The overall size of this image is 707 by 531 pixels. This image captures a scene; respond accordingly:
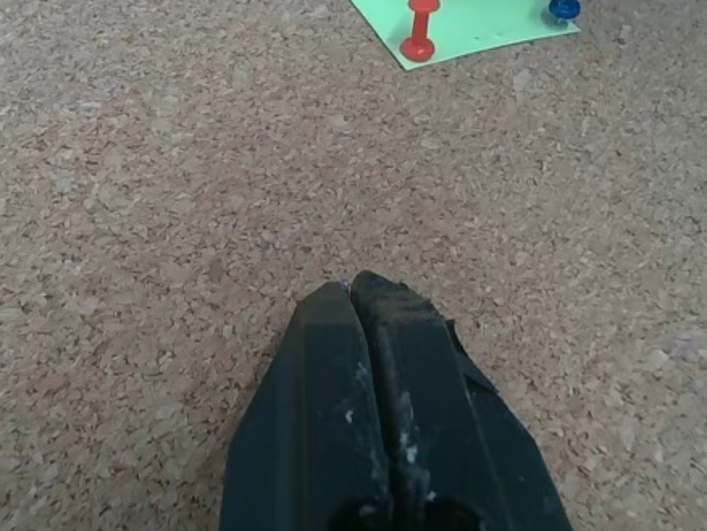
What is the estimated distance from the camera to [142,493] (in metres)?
0.085

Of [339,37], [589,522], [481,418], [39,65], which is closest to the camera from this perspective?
[481,418]

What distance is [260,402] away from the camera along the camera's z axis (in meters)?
0.074

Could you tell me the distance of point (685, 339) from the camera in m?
0.116

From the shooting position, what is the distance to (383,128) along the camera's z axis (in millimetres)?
131

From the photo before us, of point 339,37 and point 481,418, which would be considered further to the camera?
point 339,37

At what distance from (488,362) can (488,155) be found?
4.7 cm

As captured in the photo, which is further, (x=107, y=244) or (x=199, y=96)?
(x=199, y=96)

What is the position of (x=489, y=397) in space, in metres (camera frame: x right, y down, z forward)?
(0.015, 0.015, 0.073)

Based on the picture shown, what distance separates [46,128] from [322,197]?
0.054m

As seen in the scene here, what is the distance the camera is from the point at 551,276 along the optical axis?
0.386 ft

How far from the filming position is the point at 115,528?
3.24 inches

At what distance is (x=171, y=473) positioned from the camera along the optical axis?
8.7 cm

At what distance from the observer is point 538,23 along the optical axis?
160 mm

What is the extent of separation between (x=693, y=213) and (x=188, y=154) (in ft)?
0.333

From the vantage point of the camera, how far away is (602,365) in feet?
0.360

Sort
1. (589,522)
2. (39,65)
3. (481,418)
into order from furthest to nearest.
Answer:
(39,65) → (589,522) → (481,418)

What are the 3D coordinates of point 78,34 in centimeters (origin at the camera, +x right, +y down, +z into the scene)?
(-5.9, -4.9, 13.0)

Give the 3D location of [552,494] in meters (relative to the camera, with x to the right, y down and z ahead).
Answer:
(0.019, 0.022, 0.063)

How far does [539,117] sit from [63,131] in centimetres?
9.9

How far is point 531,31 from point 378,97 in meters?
0.049

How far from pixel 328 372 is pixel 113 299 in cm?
4.6

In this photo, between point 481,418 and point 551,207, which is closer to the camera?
point 481,418
